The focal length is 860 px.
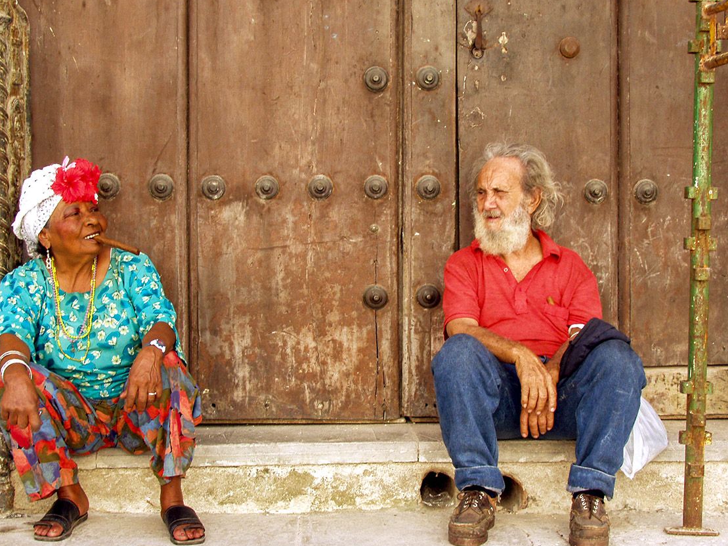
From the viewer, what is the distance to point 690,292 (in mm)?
2487

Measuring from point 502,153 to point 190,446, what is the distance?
1400 millimetres

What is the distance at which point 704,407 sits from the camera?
246 cm

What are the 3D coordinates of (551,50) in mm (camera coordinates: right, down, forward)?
(662, -783, 3042)

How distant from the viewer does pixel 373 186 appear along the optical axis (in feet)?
9.88

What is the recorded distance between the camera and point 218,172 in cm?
300

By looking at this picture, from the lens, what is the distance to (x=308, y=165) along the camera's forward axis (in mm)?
3020

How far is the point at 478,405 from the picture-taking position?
2.50 m

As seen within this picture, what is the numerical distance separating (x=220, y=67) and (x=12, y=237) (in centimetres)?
91

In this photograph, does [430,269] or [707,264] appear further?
[430,269]

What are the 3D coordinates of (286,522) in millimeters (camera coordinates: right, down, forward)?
(-242, 779, 2680)

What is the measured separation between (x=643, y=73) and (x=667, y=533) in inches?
61.7

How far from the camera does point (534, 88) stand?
3041mm

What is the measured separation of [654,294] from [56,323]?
2060 millimetres

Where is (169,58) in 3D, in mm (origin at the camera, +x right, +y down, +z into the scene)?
(-672, -744, 2971)

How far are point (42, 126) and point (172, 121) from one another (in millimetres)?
451

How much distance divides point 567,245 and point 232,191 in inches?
47.4

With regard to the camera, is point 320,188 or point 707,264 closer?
point 707,264

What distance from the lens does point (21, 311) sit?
103 inches

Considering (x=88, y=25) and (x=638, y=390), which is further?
(x=88, y=25)

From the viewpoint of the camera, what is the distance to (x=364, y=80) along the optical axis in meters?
3.01
